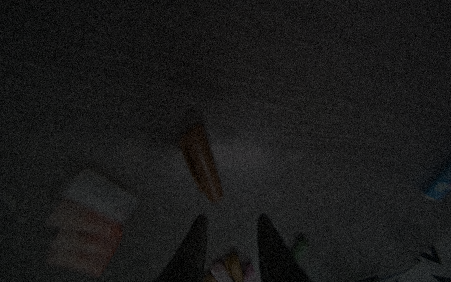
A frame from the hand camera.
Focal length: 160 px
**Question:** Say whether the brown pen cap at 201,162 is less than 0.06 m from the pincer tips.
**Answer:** Yes

